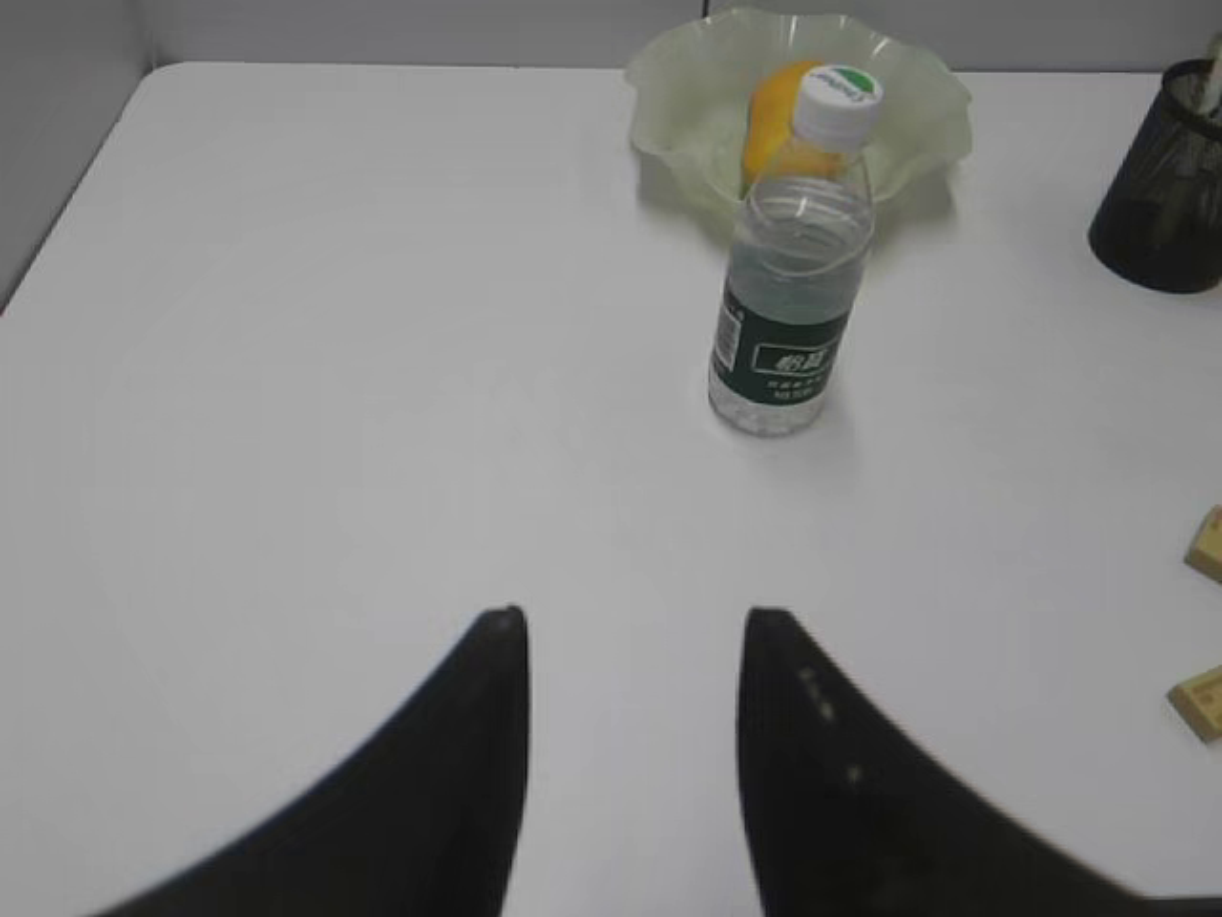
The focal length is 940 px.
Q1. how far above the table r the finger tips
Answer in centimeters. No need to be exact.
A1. I'd estimate 23 centimeters.

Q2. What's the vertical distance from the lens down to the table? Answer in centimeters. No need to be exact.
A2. The camera is at 34 centimeters.

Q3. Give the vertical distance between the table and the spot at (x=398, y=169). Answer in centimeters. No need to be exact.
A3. Its height is 0 centimeters.

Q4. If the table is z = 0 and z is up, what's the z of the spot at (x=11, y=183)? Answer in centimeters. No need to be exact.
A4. It's 4 centimeters up.

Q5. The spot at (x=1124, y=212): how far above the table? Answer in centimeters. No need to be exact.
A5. It's 3 centimeters up.

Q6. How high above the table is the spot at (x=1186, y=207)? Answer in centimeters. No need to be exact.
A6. Its height is 5 centimeters.

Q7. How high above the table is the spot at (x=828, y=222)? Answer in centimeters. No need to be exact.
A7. It's 12 centimeters up.

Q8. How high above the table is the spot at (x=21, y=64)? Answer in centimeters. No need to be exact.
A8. Its height is 8 centimeters.

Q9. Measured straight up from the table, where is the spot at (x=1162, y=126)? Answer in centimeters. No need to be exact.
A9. Its height is 8 centimeters.

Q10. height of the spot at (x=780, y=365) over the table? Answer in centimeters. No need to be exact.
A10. It's 5 centimeters up.

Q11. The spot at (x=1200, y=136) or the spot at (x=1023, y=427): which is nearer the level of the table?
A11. It's the spot at (x=1023, y=427).

